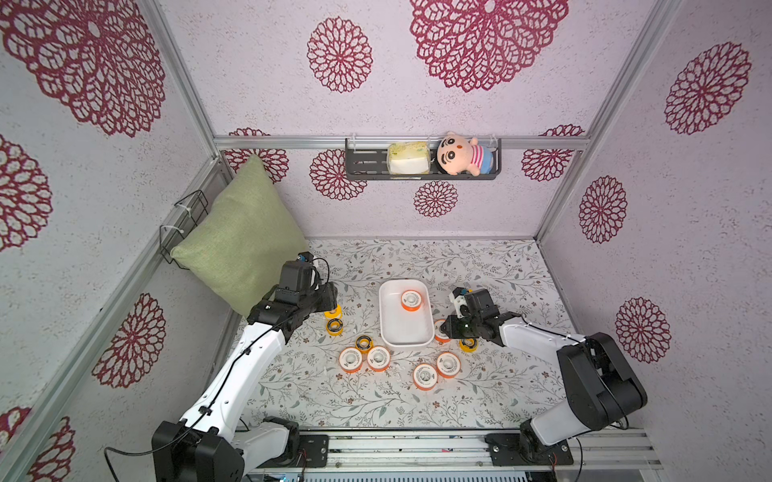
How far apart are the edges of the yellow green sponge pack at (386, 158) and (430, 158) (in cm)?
13.6
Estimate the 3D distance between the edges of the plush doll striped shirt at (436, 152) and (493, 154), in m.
0.17
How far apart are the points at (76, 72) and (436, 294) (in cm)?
101.5
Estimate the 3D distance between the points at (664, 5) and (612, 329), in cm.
81.9
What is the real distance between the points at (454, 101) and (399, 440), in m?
0.96
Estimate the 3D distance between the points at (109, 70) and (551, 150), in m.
1.19
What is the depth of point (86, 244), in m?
0.56
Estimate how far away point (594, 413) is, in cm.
45.6
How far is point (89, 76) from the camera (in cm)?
56.8
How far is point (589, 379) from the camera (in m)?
0.46
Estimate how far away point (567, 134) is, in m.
0.97
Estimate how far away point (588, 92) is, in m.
0.87
